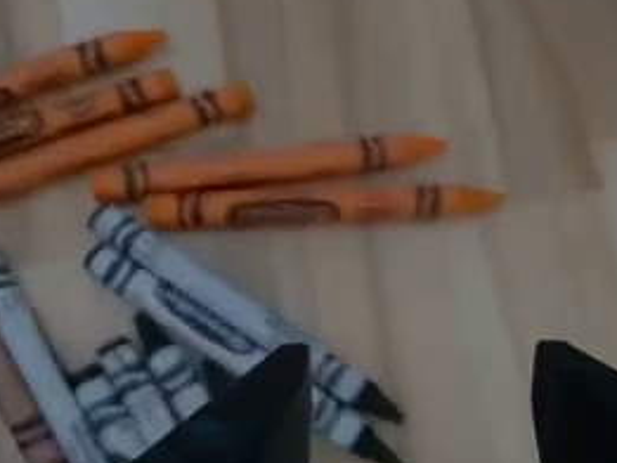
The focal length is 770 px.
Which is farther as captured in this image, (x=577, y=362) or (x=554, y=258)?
(x=554, y=258)

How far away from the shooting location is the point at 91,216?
20.0 centimetres

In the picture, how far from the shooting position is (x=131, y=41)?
0.678 feet

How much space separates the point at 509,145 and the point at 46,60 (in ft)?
0.409

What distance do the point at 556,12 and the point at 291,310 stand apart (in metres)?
0.115

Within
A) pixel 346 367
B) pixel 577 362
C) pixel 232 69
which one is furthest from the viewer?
pixel 232 69

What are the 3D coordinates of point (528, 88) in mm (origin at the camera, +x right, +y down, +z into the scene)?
(62, -40, 213)

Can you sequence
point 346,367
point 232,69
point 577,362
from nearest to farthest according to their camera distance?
point 577,362 < point 346,367 < point 232,69

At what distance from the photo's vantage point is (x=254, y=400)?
8.5cm

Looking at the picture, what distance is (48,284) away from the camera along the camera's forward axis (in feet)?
0.641

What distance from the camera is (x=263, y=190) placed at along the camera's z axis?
19.9 centimetres

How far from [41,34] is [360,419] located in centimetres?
13.3

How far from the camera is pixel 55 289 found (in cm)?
19.5

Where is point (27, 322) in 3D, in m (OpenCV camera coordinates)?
(-0.067, 0.022, 0.187)

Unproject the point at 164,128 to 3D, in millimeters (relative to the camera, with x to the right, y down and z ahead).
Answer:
(-37, -26, 201)

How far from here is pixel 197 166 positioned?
0.197 meters

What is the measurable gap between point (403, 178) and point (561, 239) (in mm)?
45

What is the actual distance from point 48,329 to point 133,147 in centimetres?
5.0

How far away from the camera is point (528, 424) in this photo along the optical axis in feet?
0.621

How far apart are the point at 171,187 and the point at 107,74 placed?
0.038 meters

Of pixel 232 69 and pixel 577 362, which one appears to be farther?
pixel 232 69

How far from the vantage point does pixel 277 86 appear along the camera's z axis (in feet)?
0.692
